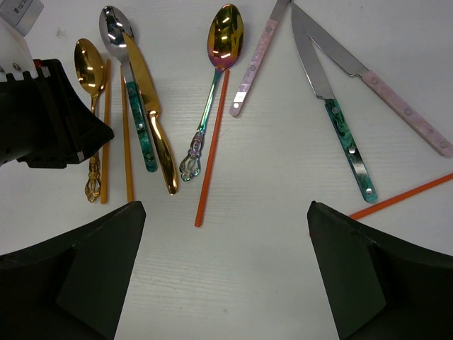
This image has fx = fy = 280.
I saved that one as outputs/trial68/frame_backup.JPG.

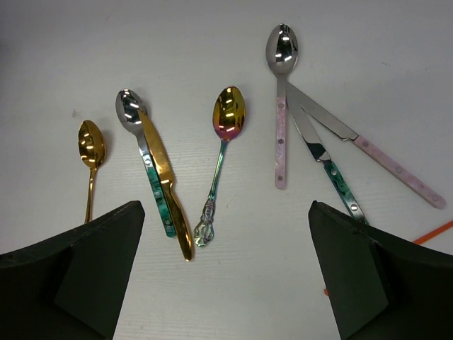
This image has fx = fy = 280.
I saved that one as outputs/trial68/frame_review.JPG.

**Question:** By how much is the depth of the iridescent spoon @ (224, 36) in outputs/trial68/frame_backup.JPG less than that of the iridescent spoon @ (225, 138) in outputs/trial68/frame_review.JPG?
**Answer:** 5.8cm

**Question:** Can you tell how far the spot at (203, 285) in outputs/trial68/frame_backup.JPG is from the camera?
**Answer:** 32.4cm

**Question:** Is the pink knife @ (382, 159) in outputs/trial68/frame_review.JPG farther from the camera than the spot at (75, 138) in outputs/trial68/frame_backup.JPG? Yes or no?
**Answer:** Yes

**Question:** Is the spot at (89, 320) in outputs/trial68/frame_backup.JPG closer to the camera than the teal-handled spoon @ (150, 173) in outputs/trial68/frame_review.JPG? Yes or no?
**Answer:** Yes

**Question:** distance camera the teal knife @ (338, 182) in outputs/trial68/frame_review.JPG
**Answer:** 32.3cm

